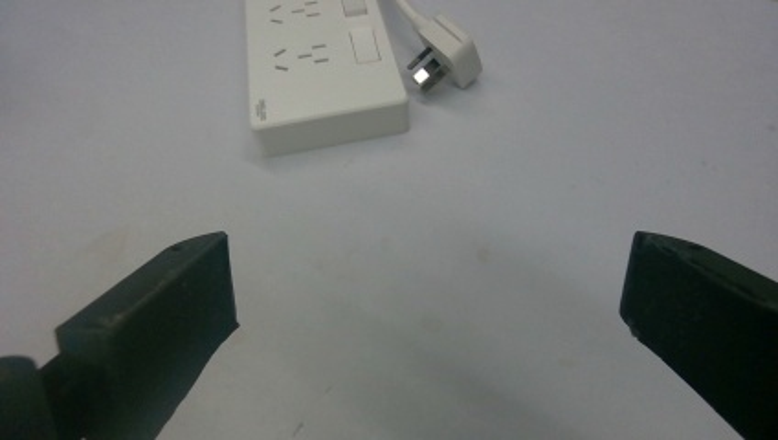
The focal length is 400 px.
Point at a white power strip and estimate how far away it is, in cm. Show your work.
Pixel: (327, 94)
Endpoints: (250, 78), (397, 72)
Size in pixels = sqrt((397 - 250)^2 + (78 - 72)^2) = 147 px
Actual size: about 8.3 cm
Depth = focal length * actual size / size in pixels = 400 * 8.3 / 147 = 22.6 cm
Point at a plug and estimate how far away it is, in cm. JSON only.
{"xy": [450, 57], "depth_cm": 21.8}
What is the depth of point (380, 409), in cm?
16.3
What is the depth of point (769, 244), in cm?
19.0
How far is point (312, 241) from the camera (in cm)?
20.1
